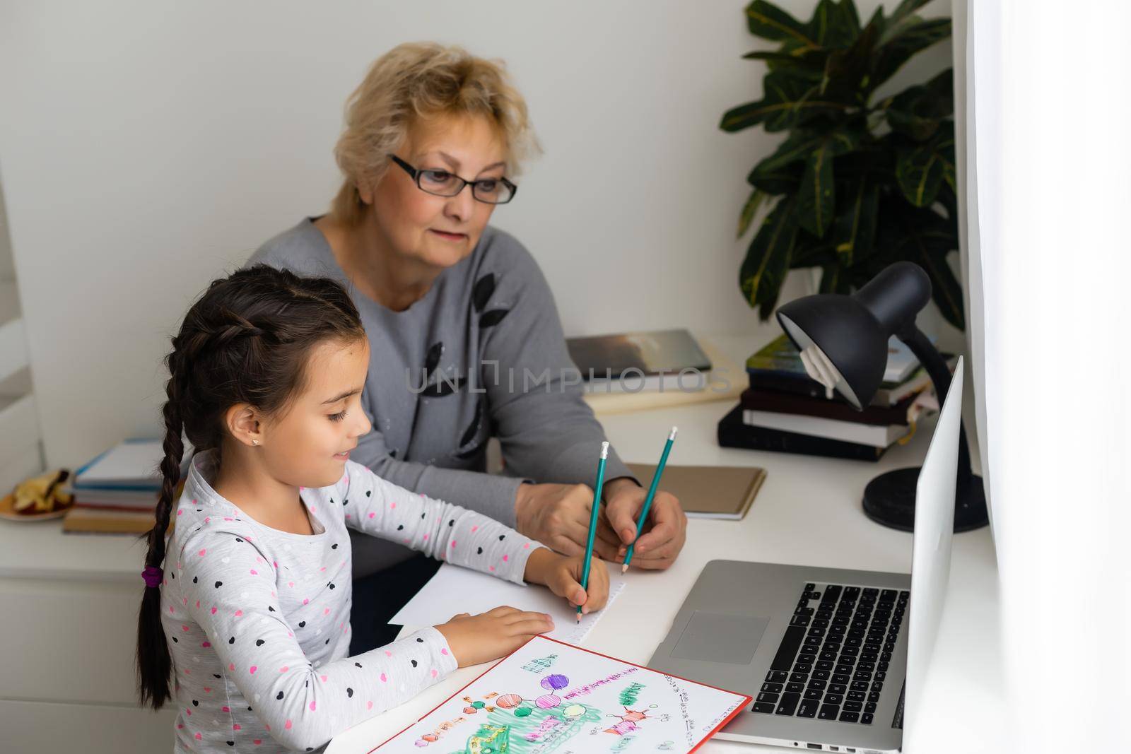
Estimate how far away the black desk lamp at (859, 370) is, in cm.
118.0
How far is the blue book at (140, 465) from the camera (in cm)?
200.4
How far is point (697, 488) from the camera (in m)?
1.510
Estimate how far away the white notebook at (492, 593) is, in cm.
122.4
